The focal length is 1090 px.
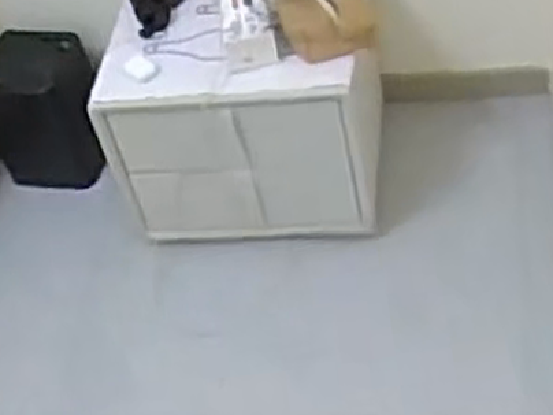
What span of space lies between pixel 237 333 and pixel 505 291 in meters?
0.47

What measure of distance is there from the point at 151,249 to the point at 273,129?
15.77 inches

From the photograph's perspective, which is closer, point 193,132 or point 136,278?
point 193,132

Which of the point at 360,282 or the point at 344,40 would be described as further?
the point at 360,282

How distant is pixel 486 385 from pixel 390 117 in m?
0.64

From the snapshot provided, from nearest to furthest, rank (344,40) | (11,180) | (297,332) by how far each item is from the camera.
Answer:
(344,40) → (297,332) → (11,180)

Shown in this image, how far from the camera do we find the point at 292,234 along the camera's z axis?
2050mm

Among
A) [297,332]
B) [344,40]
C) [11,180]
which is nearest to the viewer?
[344,40]

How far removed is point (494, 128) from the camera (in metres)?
2.09

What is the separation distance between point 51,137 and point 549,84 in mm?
970

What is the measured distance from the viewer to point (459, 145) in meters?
2.08

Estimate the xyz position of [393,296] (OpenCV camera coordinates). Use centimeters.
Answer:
(20.4, 15.5, 190.7)

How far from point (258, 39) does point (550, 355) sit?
68.9cm

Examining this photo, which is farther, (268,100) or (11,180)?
(11,180)

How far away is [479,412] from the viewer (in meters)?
1.76

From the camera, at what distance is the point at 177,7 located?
194.4cm

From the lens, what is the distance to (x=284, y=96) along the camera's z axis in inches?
69.04

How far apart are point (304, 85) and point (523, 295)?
0.51m

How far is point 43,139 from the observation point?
2.13 metres

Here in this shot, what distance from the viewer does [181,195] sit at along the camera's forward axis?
1948 millimetres

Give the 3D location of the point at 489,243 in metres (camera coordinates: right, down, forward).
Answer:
(0.369, 0.062, 1.900)

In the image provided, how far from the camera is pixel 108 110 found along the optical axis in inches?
71.84

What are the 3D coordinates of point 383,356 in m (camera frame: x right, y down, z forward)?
(0.182, 0.253, 1.858)
